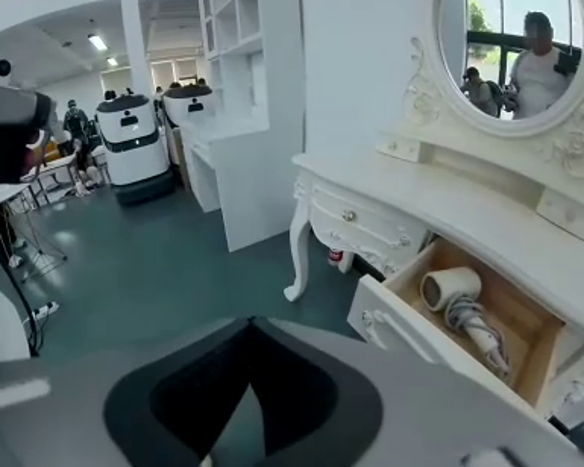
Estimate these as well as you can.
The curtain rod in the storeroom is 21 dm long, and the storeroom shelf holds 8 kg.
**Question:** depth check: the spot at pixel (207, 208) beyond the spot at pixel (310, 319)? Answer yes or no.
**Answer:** yes

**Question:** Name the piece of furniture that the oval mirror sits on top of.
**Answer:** The white dressing table.

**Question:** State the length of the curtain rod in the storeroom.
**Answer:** The curtain rod is 21 dm long.

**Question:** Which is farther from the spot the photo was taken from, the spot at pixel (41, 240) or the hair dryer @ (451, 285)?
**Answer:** the spot at pixel (41, 240)

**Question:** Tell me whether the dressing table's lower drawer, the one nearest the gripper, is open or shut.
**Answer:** The lower drawer is open.

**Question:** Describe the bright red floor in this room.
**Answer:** The floor is dark green, not red.

